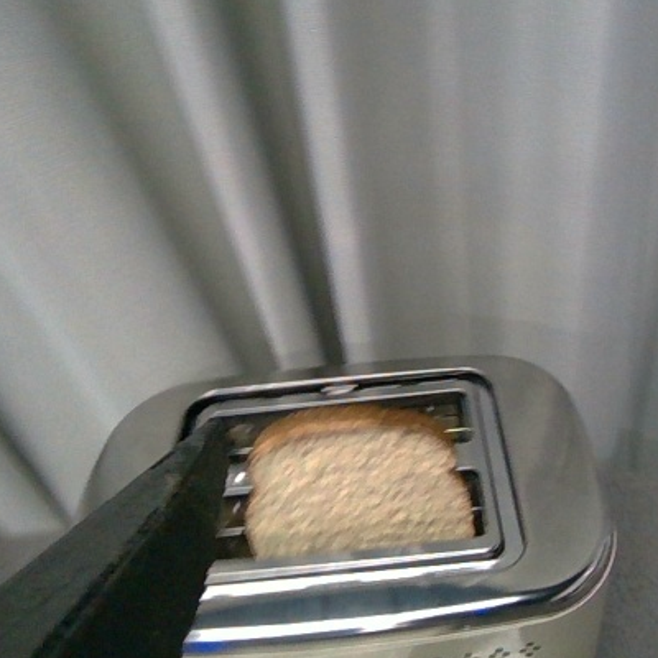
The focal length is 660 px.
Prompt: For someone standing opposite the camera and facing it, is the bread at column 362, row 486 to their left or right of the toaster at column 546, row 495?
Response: right

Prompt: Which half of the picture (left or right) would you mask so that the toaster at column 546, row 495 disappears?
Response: right

